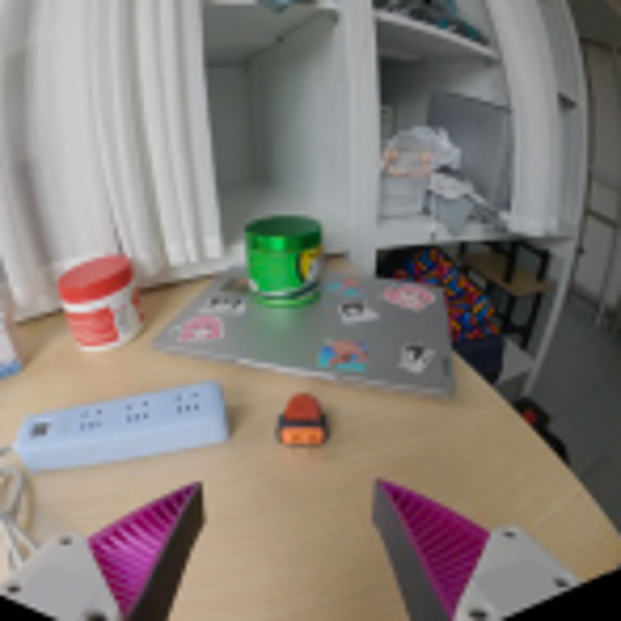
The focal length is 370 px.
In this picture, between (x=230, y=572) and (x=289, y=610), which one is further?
(x=230, y=572)

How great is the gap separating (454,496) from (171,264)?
1.390 ft

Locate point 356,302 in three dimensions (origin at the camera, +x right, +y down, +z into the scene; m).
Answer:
(0.056, -0.011, 0.441)

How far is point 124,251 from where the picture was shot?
423mm

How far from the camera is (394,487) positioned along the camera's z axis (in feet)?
0.437

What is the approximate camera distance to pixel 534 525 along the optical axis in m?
0.192

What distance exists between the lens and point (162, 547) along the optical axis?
3.46 inches

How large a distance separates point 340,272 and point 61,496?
0.469 meters

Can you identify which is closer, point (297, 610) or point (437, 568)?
point (437, 568)

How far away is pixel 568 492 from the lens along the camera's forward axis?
0.210m

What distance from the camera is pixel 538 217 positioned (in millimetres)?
619

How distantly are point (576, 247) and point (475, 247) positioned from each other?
63.5 centimetres

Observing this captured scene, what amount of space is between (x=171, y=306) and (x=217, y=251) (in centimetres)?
9.7

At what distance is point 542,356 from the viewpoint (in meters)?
1.082

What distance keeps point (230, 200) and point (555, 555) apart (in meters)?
0.868

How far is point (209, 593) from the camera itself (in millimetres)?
163

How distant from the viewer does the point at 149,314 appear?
1.485ft

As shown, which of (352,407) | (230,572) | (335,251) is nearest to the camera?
(230,572)

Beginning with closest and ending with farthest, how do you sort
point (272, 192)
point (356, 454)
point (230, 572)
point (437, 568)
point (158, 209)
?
point (437, 568)
point (230, 572)
point (356, 454)
point (158, 209)
point (272, 192)

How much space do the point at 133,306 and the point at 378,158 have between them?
0.433 metres

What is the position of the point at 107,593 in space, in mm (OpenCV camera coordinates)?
(-48, 68, 59)

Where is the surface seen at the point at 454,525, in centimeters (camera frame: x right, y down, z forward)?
(5.0, 7.0, 10.2)

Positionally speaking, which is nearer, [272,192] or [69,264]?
[69,264]
